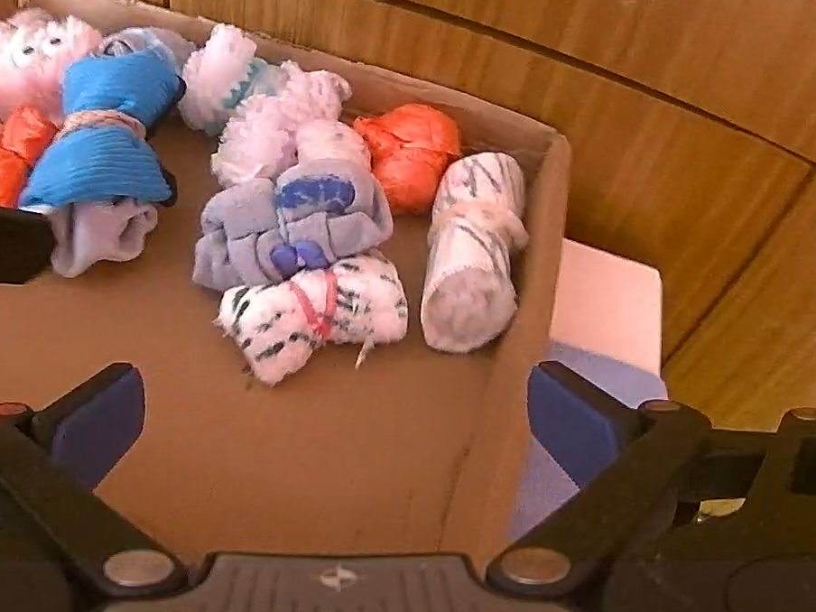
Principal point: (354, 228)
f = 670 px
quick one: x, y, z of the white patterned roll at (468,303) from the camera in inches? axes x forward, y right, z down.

(9.7, 1.8, 1.2)

